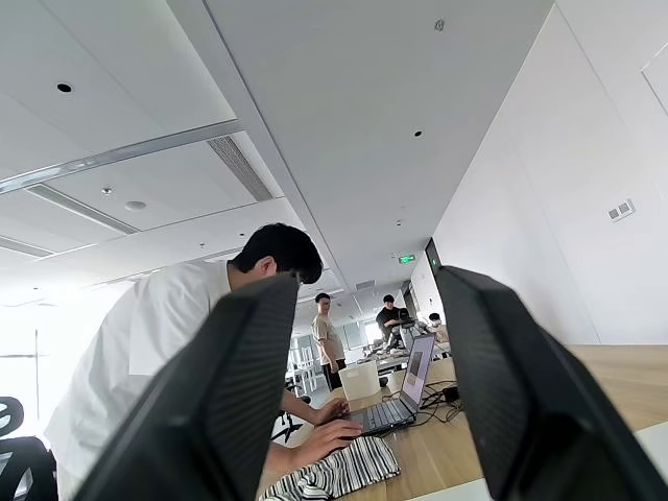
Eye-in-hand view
**Is the surface at (267,406) less than 3.1 cm away from where the picture was taken?
(a) No
(b) Yes**
(a)

**the depth at the surface at (558,37)?
(a) 135.8 cm
(b) 205.5 cm**
(a)

**is the surface at (493,478) further away than 10 cm from cam
(a) No
(b) Yes**
(a)

**Tell me the distance from the viewpoint to the surface at (286,472).
(a) 66.0 cm
(b) 95.7 cm**
(a)

**For the log: distance between the surface at (394,471) and the surface at (267,406)?
(a) 58.4 cm
(b) 120.2 cm
(c) 247.5 cm
(d) 509.6 cm**
(a)

**Where along the depth axis is the surface at (394,471), counting from the camera?
(a) 55.3 cm
(b) 105.8 cm**
(a)

**please estimate depth for the surface at (647,74)
(a) 62.8 cm
(b) 105.1 cm**
(b)

